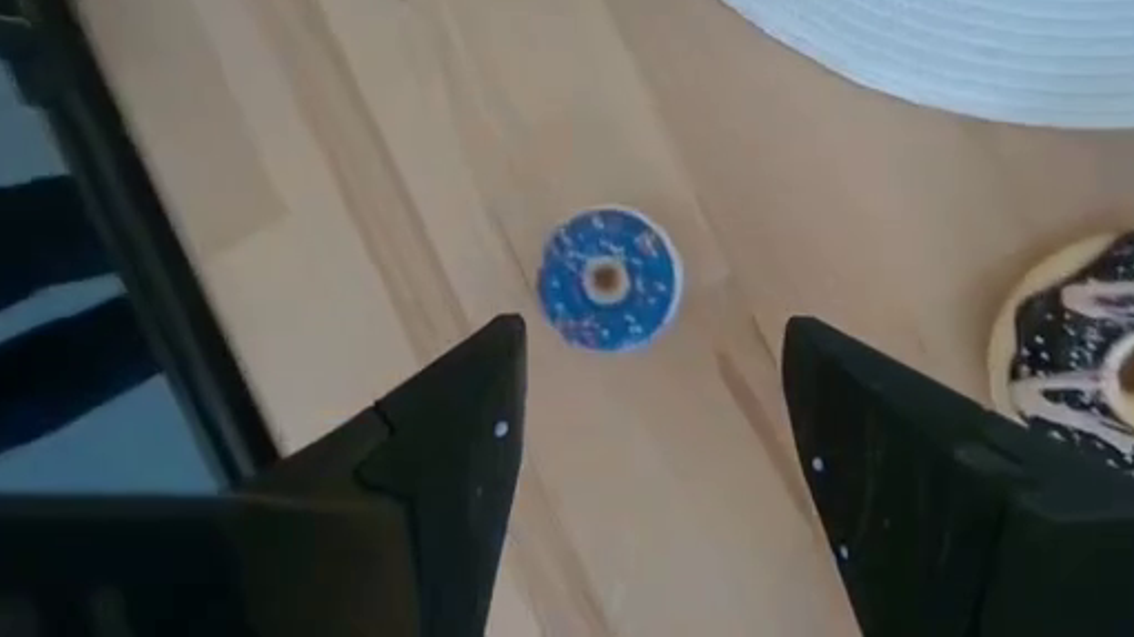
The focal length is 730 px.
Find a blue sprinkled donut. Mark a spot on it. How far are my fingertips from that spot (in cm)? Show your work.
Where the fingertips would meet: at (670, 363), depth ≈ 10.9 cm
Blue sprinkled donut: at (611, 267), depth ≈ 23.0 cm
Ahead = object depth - fingertip depth = 23.0 - 10.9 = 12.1 cm
Right of the fingertips ≈ -0.7 cm
Down from the fingertips ≈ -1.0 cm
Total distance = √(ahead² + right² + down²) = √(12.1² + (-0.7)² + (-1.0)²) = 12.2 cm
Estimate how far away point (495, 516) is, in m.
0.086
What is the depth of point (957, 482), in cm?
6.5
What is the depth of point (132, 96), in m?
0.272
